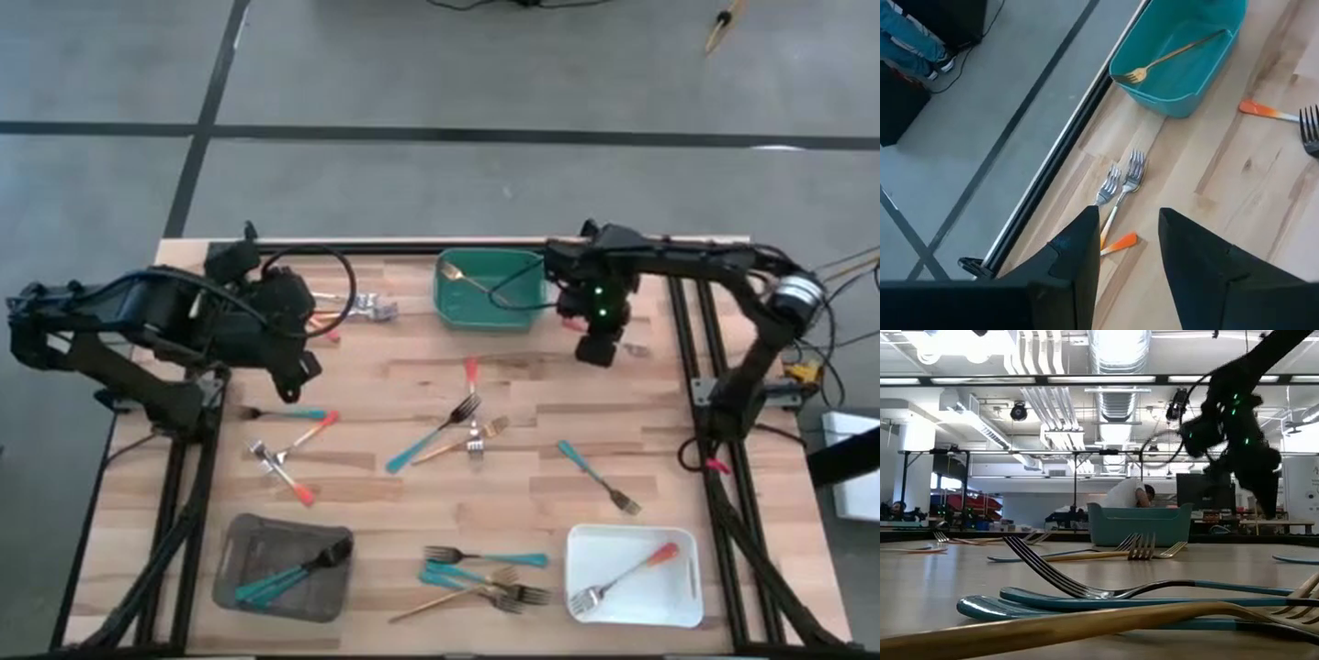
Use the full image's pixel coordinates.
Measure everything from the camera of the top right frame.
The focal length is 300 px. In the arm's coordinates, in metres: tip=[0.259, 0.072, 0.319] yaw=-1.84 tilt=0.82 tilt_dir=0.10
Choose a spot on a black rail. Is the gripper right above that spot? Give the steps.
Black rail: pixel (1053, 171)
Where the gripper would land: (1203, 273)
Gap right in the picture ≈ -0.238 m
Gap up in the picture ≈ 0.181 m
Picture right, in the arm's axes = (cos(yaw), sin(yaw)) = (cos(-1.84), sin(-1.84)) = (-0.266, -0.964)
Picture up, in the arm's axes = (-sin(yaw), cos(yaw)) = (0.964, -0.266)
Move = gap right × picture right + gap up × picture up = -0.238 × (-0.266, -0.964) + 0.181 × (0.964, -0.266) = (0.238, 0.181) m
Target = tip + move = (0.259, 0.072) + (0.238, 0.181) = (0.497, 0.253) m
Length of the move = √(0.238² + 0.181²) = 0.299 m
Lined up (within 0.02 m)? 0.299 ≥ 0.02, so no
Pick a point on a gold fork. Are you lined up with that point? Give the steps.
Gold fork: pixel (1168, 56)
Where the gripper would land: (1203, 273)
Gap right in the picture ≈ -0.007 m
Gap up in the picture ≈ 0.325 m
Picture right, in the arm's axes = (cos(yaw), sin(yaw)) = (cos(-1.84), sin(-1.84)) = (-0.266, -0.964)
Picture up, in the arm's axes = (-sin(yaw), cos(yaw)) = (0.964, -0.266)
Move = gap right × picture right + gap up × picture up = -0.007 × (-0.266, -0.964) + 0.325 × (0.964, -0.266) = (0.315, -0.080) m
Target = tip + move = (0.259, 0.072) + (0.315, -0.080) = (0.574, -0.008) m
Length of the move = √(0.315² + (-0.080)²) = 0.325 m
Lined up (within 0.02 m)? 0.325 ≥ 0.02, so no
